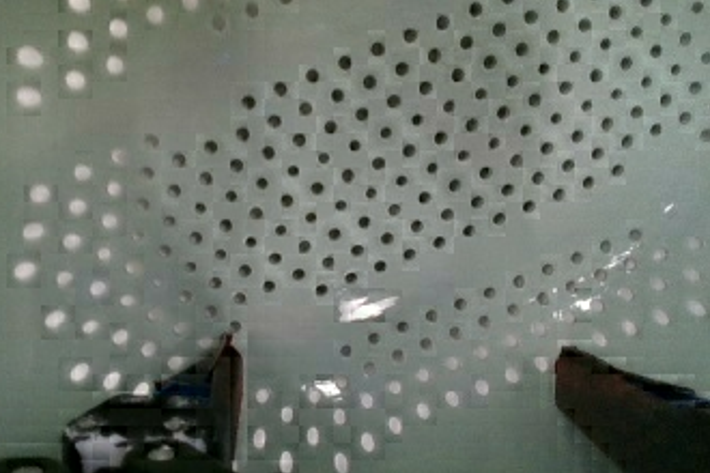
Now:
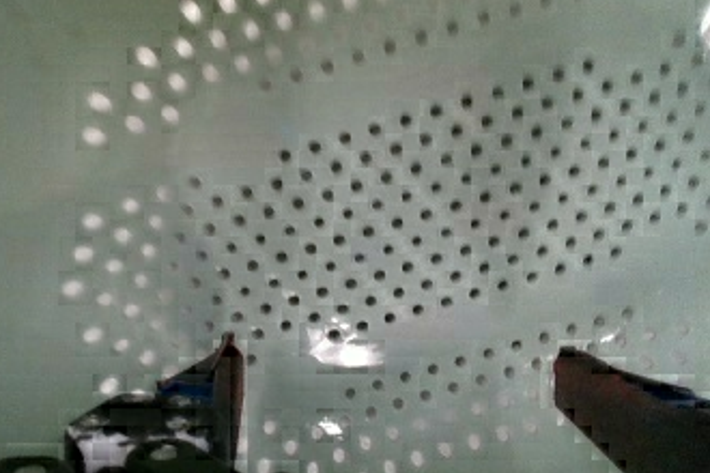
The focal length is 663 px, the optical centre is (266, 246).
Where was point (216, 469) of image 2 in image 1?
on the gripper
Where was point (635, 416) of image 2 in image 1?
on the gripper
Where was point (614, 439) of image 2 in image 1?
on the gripper
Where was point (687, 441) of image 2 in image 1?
on the gripper
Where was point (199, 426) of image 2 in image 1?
on the gripper
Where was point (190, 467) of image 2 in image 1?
on the gripper
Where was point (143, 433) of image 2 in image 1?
on the gripper
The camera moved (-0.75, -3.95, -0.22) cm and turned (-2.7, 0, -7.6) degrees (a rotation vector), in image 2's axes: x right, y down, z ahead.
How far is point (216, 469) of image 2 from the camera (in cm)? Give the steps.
In image 1: it moves with the camera, so can't triangulate
Depth ≈ 9.9 cm
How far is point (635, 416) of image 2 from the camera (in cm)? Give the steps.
In image 1: it moves with the camera, so can't triangulate
Depth ≈ 13.7 cm
